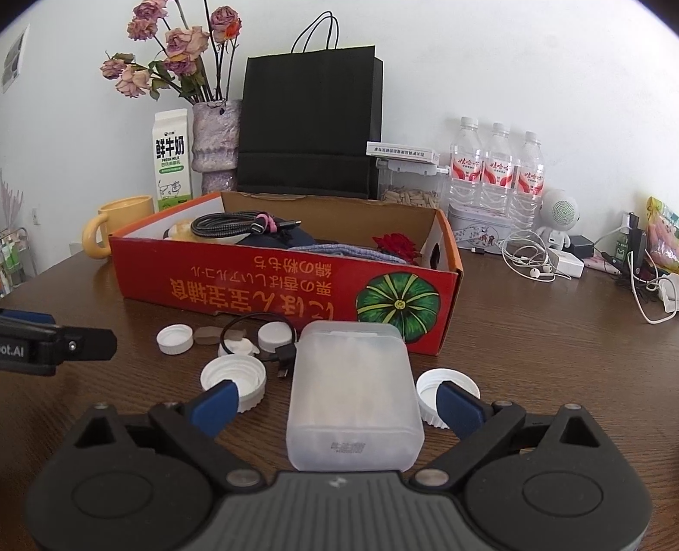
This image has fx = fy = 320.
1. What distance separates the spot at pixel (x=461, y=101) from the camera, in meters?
0.518 meters
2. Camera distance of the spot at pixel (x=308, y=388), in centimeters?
14.0 centimeters
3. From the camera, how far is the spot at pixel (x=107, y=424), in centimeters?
6.2 centimeters
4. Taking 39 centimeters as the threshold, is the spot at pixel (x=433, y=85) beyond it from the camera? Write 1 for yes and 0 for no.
1
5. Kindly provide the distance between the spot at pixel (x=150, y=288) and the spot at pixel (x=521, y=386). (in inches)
13.2 inches
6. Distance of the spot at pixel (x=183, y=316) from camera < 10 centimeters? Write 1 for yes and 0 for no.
0
